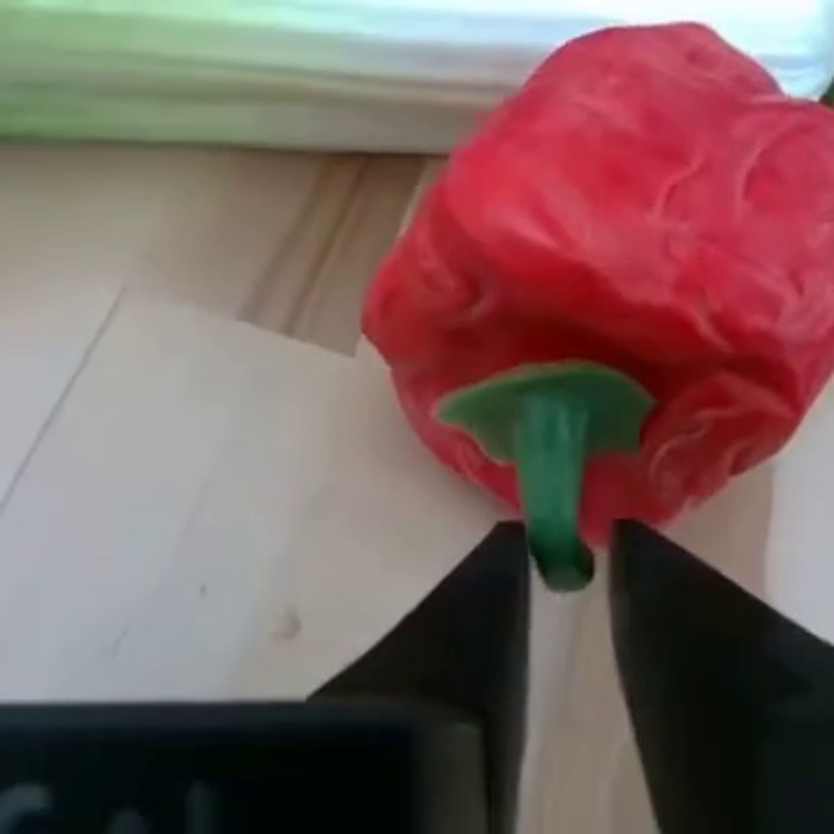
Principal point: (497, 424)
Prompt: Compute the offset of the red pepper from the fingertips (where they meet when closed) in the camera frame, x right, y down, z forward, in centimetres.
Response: [0.7, -3.9, -2.1]

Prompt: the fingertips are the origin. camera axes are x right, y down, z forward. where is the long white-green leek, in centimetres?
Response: [-4.8, -8.1, 2.3]

